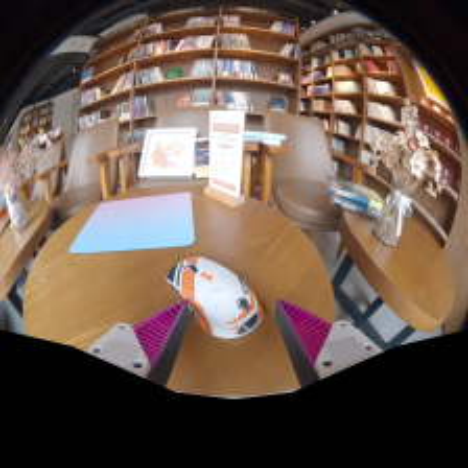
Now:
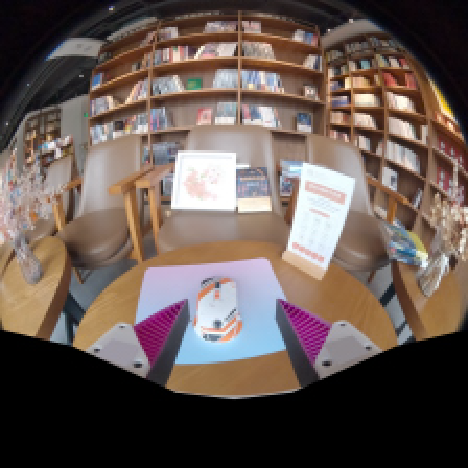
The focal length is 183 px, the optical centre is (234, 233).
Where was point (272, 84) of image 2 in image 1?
[246, 71]
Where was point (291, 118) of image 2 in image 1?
[265, 102]
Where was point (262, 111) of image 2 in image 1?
[235, 96]
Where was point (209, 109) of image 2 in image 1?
[187, 96]
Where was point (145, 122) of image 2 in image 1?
[128, 110]
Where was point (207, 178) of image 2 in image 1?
[171, 150]
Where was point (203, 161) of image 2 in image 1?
[168, 137]
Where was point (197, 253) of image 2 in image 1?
[138, 193]
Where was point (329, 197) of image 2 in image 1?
[229, 131]
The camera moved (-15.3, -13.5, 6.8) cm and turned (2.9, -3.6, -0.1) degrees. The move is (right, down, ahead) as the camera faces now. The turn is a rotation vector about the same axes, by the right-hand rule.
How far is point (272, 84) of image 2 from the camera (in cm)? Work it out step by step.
In image 1: (246, 71)
Lens distortion: too large to triangulate
Depth by eye ≈ 122.1 cm
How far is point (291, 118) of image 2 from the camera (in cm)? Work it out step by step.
In image 1: (265, 102)
Lens distortion: too large to triangulate
Depth by eye ≈ 161.3 cm
